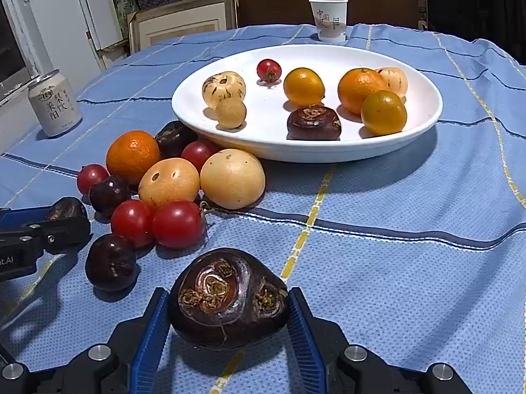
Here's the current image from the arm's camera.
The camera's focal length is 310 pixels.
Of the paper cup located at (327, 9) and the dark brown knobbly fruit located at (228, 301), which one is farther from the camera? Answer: the paper cup
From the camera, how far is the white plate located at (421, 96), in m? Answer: roughly 0.228m
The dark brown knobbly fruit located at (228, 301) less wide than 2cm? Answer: no
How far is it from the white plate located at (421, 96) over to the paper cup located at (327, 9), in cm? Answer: roughly 32.6cm
